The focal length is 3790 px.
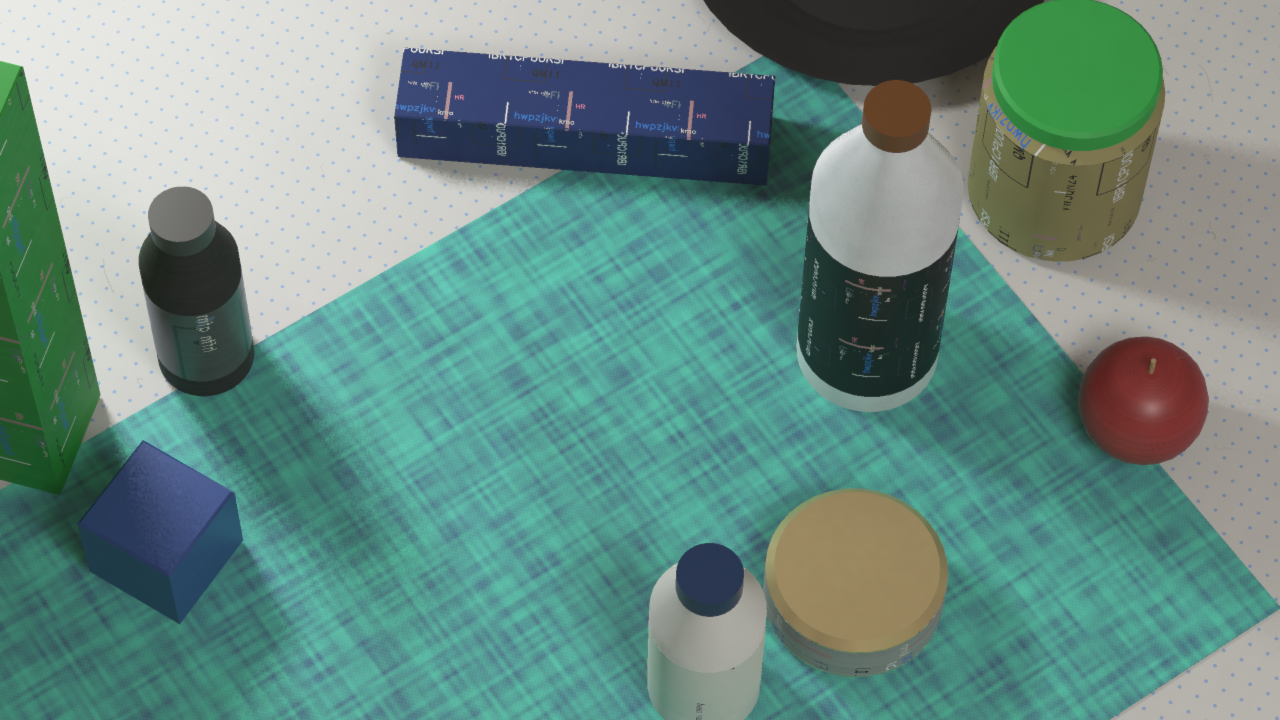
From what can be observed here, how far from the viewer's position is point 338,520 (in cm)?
180.8

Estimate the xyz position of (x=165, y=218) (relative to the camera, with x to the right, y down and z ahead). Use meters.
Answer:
(-0.217, -0.065, 1.737)

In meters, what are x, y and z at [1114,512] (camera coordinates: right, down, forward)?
(0.227, 0.073, 1.814)

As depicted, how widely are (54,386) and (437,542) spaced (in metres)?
0.196

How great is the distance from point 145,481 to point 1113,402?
455 millimetres

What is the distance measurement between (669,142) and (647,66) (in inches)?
1.72

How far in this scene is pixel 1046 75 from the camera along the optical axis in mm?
1800

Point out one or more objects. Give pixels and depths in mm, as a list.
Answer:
- jar (1066, 130): 1785 mm

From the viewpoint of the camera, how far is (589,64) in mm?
1892

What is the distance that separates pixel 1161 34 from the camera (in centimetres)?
195.1

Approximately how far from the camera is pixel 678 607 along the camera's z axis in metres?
1.679

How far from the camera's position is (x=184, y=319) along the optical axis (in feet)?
5.825

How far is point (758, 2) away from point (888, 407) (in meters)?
0.240

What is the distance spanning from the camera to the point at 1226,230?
1893 millimetres

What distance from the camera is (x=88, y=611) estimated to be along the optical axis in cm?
178.3

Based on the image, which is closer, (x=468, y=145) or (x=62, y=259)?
(x=62, y=259)

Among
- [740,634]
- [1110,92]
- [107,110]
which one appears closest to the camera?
[740,634]

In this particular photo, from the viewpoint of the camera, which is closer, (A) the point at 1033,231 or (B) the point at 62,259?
(B) the point at 62,259
